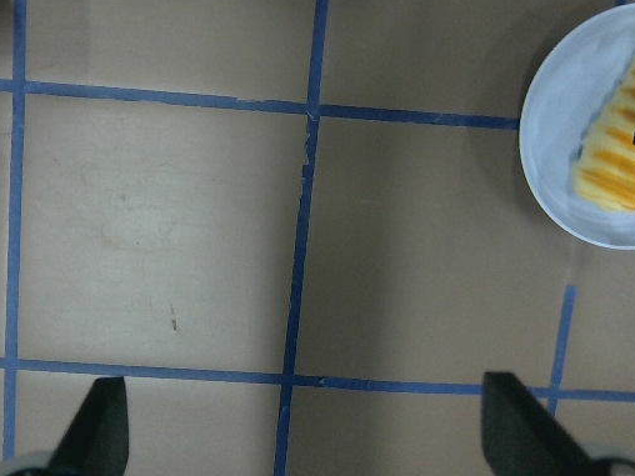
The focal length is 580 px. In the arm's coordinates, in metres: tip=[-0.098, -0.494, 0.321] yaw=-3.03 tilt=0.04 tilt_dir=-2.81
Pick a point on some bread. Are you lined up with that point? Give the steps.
Bread: pixel (611, 170)
Going straight down, the gripper lands at: (259, 205)
Offset right in the image ≈ 0.274 m
Offset up in the image ≈ 0.027 m
Image right, in the arm's axes = (cos(yaw), sin(yaw)) = (cos(-3.03), sin(-3.03)) = (-0.994, -0.111)
Image up, in the arm's axes = (-sin(yaw), cos(yaw)) = (0.111, -0.994)
Move = offset right * image right + offset up * image up = 0.274 * (-0.994, -0.111) + 0.027 * (0.111, -0.994) = (-0.269, -0.057) m
Goal = tip + move = (-0.098, -0.494) + (-0.269, -0.057) = (-0.367, -0.551) m
Length of the move = sqrt((-0.269)^2 + (-0.057)^2) = 0.275 m
Lined up (within 0.02 m)? 0.275 >= 0.02, so no
